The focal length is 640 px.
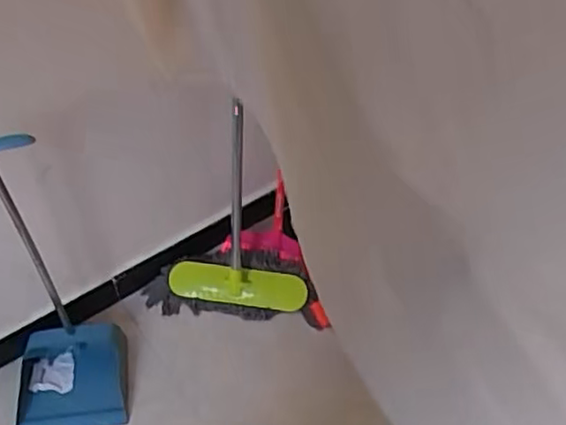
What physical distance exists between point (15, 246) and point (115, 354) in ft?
1.215

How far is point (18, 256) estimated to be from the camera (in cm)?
122.2

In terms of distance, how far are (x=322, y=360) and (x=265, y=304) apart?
188mm

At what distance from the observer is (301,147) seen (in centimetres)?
100.9

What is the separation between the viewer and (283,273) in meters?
1.537

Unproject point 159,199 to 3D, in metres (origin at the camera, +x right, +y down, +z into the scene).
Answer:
(-0.283, -0.030, 1.452)

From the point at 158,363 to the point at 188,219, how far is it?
341 mm

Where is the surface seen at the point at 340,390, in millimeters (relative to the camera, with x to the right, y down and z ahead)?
(124, 390, 1425)

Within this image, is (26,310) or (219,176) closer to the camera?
(26,310)

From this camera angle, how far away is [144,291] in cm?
154.8

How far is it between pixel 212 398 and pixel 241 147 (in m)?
0.568

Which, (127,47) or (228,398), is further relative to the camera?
(228,398)

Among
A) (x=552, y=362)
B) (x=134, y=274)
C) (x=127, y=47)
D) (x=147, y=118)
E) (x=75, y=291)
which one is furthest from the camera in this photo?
(x=134, y=274)

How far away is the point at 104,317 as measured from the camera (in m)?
1.529

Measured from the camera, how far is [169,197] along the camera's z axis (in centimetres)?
146.7

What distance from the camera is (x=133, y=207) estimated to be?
4.653 feet

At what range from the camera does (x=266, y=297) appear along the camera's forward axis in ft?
5.029

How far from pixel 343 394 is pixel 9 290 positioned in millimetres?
737

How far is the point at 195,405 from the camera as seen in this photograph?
4.741ft

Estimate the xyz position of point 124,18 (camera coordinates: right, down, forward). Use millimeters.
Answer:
(-265, -323, 1047)

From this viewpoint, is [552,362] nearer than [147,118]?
Yes

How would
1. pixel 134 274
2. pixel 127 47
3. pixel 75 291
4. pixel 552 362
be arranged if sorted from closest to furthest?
pixel 552 362
pixel 127 47
pixel 75 291
pixel 134 274

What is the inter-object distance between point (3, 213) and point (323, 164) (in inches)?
22.94
